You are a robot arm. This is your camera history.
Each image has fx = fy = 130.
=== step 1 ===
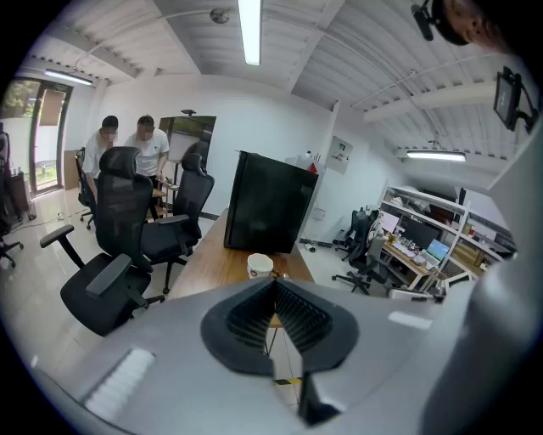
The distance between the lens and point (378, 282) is 115 centimeters.
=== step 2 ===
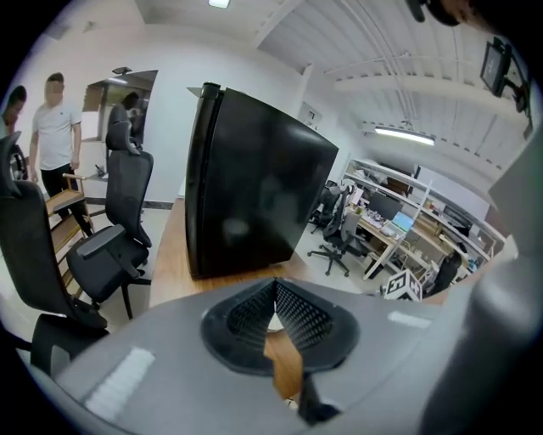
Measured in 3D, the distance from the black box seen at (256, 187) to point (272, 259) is 29 centimeters.
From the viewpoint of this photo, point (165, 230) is 45 centimeters away.
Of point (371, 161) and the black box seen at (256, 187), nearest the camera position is the black box seen at (256, 187).
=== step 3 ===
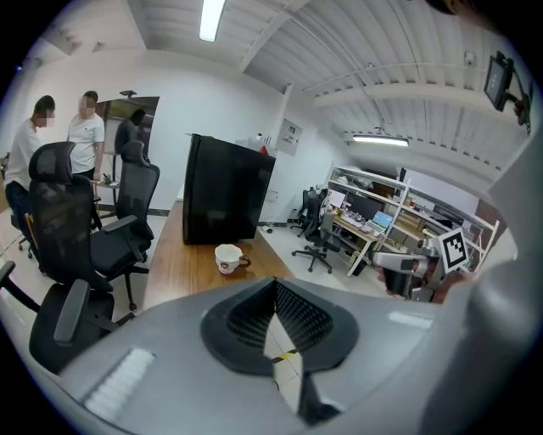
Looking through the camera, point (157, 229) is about 147 centimeters away.
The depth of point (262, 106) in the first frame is 183 centimeters.
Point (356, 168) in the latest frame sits 326 centimeters from the camera.
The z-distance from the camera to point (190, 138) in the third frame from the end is 151 centimeters.
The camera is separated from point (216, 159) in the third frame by 46 centimeters.
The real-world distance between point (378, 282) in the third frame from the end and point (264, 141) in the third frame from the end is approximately 263 centimeters.
